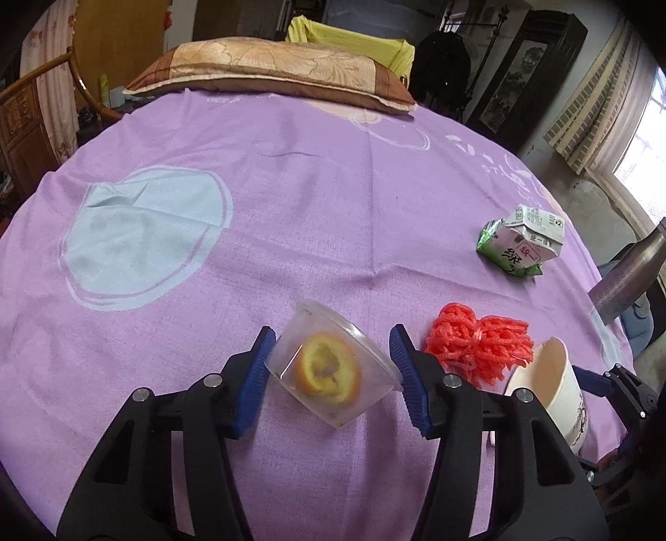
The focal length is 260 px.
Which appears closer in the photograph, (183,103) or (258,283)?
(258,283)

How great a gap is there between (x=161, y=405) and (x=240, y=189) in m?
0.175

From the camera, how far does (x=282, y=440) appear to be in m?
0.098

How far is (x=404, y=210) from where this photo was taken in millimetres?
233

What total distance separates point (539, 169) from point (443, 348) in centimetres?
179.8

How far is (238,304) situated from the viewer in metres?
0.136

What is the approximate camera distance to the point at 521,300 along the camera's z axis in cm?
19.9

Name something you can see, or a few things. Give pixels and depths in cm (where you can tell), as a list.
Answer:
- crushed green tea carton (524,241): 17.7 cm
- clear plastic cup (333,374)
- brown pillow (271,70): 35.0 cm
- yellow-draped chair (354,40)
- purple cloth (291,187): 21.0 cm

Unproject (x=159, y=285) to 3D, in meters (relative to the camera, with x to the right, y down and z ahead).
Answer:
(-0.104, 0.011, 0.127)

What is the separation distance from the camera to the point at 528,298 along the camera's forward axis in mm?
205

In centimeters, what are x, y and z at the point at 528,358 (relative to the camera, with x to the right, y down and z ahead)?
(11.6, 5.4, 11.4)

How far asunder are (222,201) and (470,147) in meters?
0.529

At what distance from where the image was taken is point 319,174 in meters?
0.232

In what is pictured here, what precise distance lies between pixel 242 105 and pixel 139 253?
12.05 inches

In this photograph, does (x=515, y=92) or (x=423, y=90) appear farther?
(x=423, y=90)

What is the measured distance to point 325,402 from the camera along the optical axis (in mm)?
98

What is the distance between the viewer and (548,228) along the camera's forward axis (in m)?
0.164

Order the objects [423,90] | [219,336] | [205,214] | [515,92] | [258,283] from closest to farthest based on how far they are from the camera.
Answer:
[219,336]
[258,283]
[205,214]
[515,92]
[423,90]
